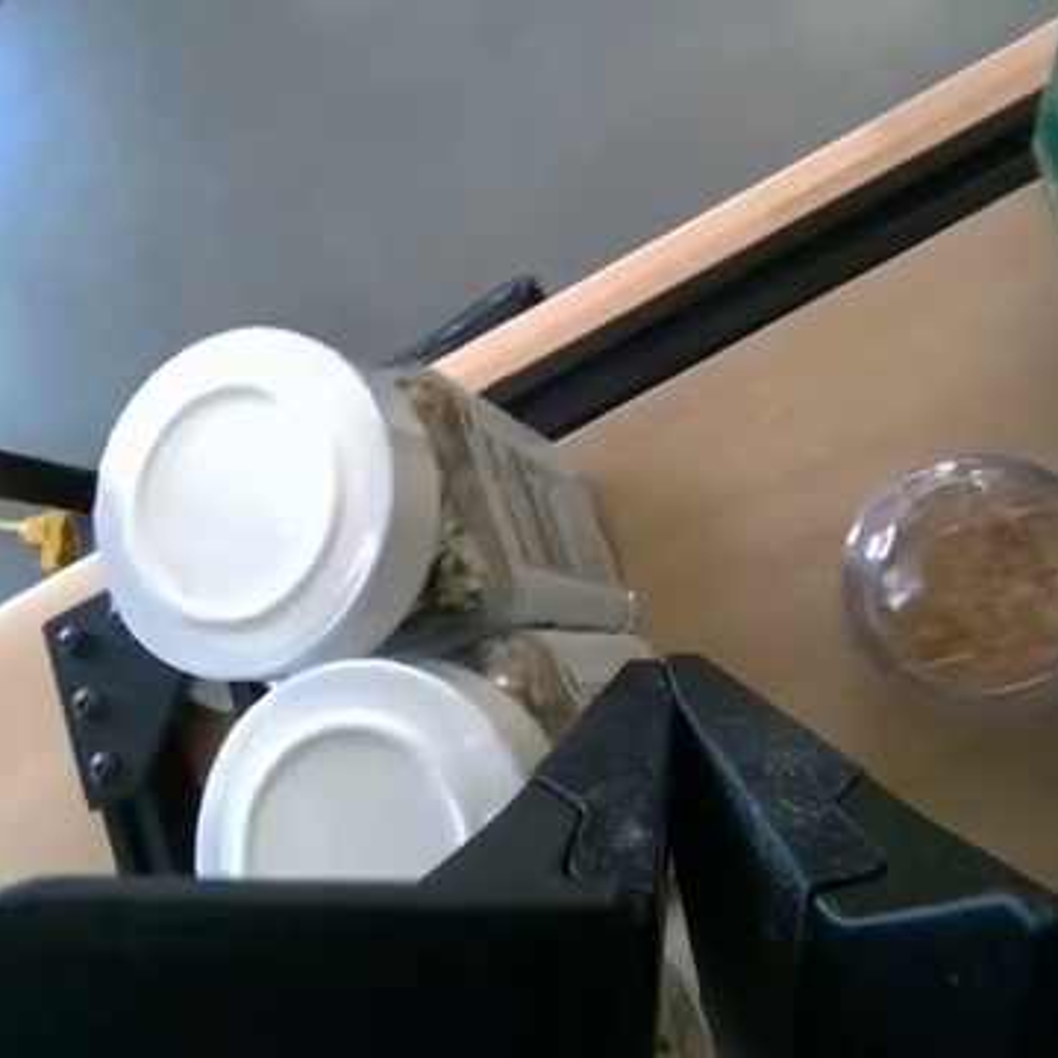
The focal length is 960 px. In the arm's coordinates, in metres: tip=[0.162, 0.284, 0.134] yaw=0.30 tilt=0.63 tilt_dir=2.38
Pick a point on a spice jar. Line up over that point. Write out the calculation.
Spice jar: at (985, 577)
Spot straight below the gripper: (769, 709)
Offset right in the picture ~ 0.039 m
Offset up in the picture ~ 0.017 m
Picture right, in the arm's axes = (cos(yaw), sin(yaw)) = (cos(0.30), sin(0.30)) = (0.955, 0.296)
Picture up, in the arm's axes = (-sin(yaw), cos(yaw)) = (-0.296, 0.955)
Move = offset right * picture right + offset up * picture up = 0.039 * (0.955, 0.296) + 0.017 * (-0.296, 0.955) = (0.032, 0.028) m
New position = tip + move = (0.162, 0.284) + (0.032, 0.028) = (0.194, 0.312) m
Distance to move = sqrt(0.032**2 + 0.028**2) = 0.043 m
Lined up already (within 0.02 m)? 0.043 >= 0.02, so no
